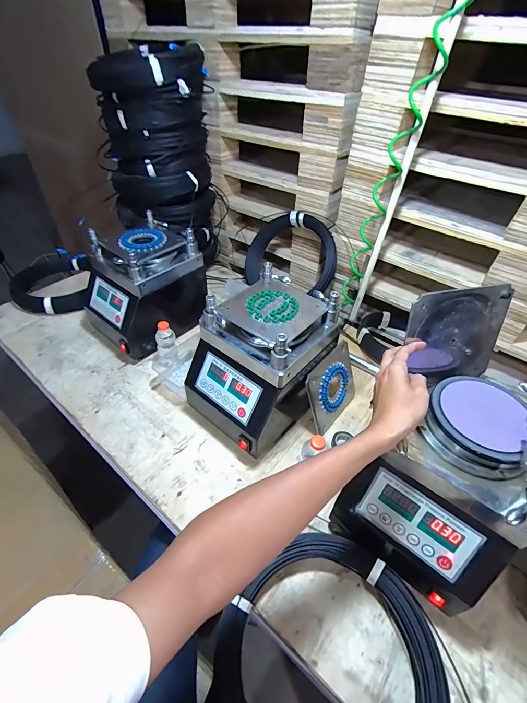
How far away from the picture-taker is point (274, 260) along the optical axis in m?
1.310

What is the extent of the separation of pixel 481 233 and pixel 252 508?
2.730 ft

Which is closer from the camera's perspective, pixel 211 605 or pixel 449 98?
pixel 211 605

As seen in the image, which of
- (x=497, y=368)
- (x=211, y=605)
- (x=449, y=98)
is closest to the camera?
(x=211, y=605)

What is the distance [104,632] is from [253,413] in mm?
419

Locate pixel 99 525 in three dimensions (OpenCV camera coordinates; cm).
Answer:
(-68.4, 72.6, 134.6)

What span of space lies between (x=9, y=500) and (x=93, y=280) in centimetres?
62.2

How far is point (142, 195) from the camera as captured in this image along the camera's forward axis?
106.6 cm

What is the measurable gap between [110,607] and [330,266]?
955mm

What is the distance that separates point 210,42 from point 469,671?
1.569 m

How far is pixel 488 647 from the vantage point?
49.3 centimetres

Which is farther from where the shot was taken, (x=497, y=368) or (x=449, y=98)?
(x=497, y=368)

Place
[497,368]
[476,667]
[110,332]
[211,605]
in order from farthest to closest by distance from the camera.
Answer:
[497,368] → [110,332] → [476,667] → [211,605]

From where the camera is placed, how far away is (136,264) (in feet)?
2.527

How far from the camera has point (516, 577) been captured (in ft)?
1.819

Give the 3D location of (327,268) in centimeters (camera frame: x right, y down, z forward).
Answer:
(20.2, -26.1, 101.1)

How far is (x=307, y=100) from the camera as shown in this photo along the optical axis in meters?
0.885

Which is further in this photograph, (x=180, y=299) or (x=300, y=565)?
(x=180, y=299)

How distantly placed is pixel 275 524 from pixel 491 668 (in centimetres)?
46.5

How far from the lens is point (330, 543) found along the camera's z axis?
0.546 metres

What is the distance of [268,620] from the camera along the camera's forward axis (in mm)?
508

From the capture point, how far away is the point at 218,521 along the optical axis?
0.316 metres

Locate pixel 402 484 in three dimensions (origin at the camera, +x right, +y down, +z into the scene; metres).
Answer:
(0.209, 0.201, 0.486)
